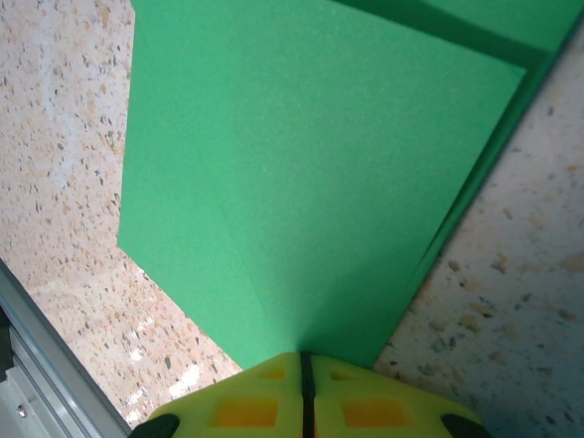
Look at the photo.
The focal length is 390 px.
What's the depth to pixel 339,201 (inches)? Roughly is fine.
Its depth is about 3 inches.
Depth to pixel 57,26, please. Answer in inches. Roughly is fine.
The camera is 5 inches from pixel 57,26.
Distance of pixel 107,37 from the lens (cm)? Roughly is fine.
Roughly 11 centimeters from the viewpoint.
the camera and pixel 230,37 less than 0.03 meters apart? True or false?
False
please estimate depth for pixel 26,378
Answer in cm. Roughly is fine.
I'd say 27 centimeters.
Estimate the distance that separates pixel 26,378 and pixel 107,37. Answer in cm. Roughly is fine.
26 centimeters
